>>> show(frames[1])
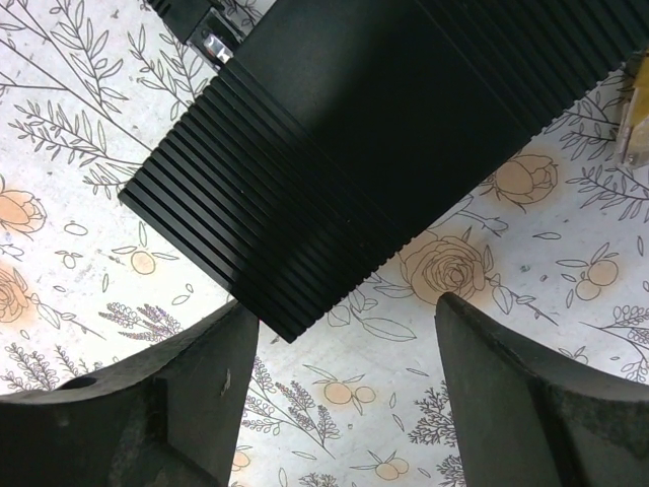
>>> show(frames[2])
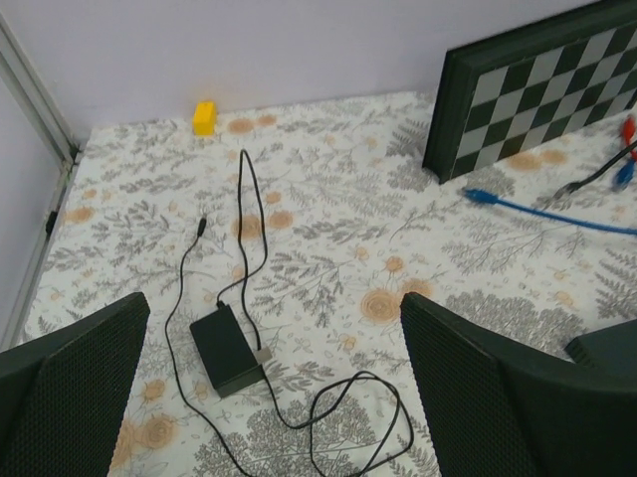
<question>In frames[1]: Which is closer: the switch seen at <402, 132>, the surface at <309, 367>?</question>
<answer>switch seen at <402, 132></answer>
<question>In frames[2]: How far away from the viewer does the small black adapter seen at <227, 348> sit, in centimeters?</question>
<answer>37.7</answer>
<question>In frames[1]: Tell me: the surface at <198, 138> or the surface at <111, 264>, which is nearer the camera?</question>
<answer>surface at <198, 138></answer>
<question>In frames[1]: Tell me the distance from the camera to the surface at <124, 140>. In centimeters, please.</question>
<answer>14.5</answer>
